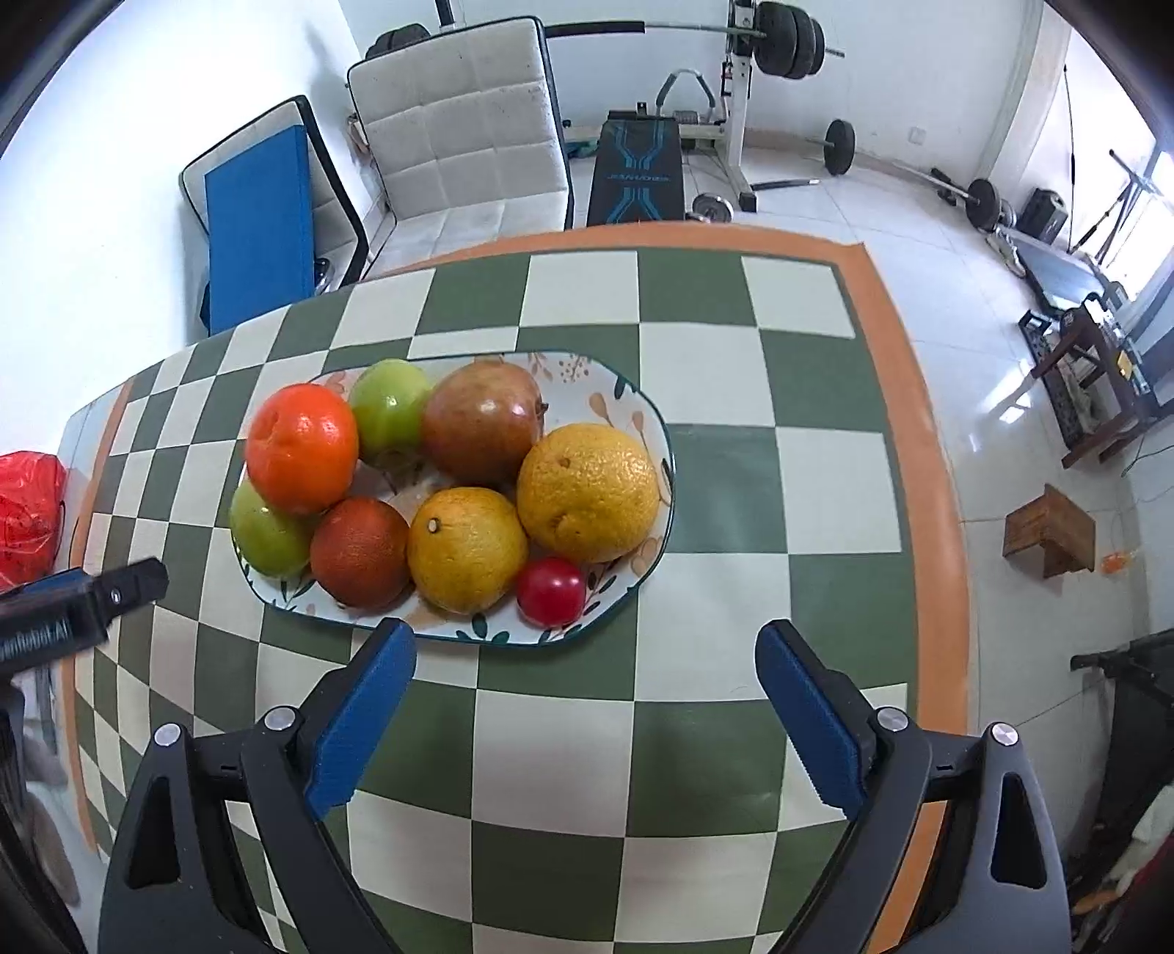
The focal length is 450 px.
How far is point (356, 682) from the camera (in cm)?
8.4
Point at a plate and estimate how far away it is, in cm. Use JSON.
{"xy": [624, 396], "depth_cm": 23.1}
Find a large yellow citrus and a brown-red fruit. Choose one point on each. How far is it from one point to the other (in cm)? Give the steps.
Large yellow citrus: at (588, 492), depth ≈ 17.1 cm
Brown-red fruit: at (483, 422), depth ≈ 19.3 cm
Offset in the image plane ≈ 5.5 cm
Depth offset = 19.3 - 17.1 = 2.2 cm
Straight-line distance = √(offset in the image plane² + depth offset²) = √(5.5² + 2.2²) = 5.9 cm
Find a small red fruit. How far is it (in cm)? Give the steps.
Location: (551, 591)
Edge pixels: (551, 555), (551, 630)
Span in pixels = 630 - 555 = 75 px
True span ≈ 3.2 cm
Depth = focal length × true span / span in pixels = 450 × 3.2 / 75 = 19.2 cm
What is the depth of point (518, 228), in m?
0.761
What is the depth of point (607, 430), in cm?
18.7
